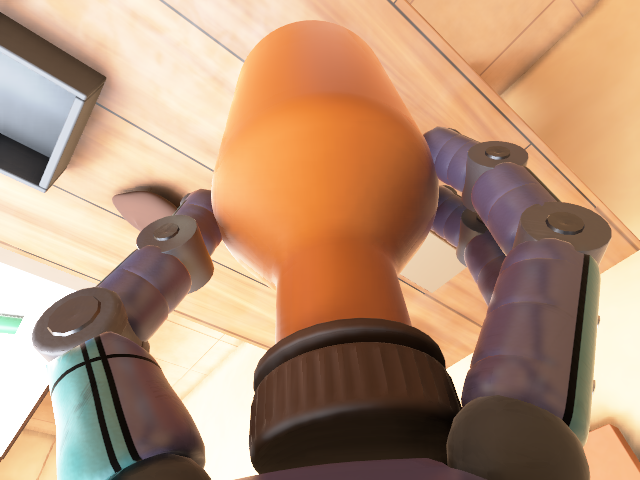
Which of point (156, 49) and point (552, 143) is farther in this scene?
point (552, 143)

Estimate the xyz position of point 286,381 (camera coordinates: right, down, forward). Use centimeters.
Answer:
(-0.4, 1.7, 4.7)

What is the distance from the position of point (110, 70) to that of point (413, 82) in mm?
289

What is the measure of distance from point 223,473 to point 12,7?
158.9cm

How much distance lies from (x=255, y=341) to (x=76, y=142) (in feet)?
1.27

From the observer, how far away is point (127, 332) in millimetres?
66

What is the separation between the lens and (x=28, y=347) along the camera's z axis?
1.06m

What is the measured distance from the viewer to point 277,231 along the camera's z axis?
0.07m

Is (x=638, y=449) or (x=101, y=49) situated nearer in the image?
(x=101, y=49)

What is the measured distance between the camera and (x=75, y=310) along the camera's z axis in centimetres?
6.4

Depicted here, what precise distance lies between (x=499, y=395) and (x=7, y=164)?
0.47 meters

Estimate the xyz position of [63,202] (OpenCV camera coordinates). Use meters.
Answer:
(-0.296, -0.043, 0.459)

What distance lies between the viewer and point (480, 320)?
25.52 inches

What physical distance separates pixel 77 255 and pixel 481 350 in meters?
0.57

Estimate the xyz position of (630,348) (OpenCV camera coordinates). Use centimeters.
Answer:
(50.8, 17.8, 65.1)

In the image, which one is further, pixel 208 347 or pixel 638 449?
pixel 208 347

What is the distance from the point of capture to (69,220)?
18.70 inches

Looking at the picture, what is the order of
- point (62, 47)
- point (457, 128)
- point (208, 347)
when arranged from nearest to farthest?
point (62, 47) < point (457, 128) < point (208, 347)

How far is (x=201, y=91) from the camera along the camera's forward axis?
1.274ft

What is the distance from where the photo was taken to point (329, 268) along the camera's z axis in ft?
0.20

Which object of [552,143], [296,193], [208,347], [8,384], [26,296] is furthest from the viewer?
[208,347]

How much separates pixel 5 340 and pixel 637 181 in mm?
2029

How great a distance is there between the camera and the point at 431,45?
374mm
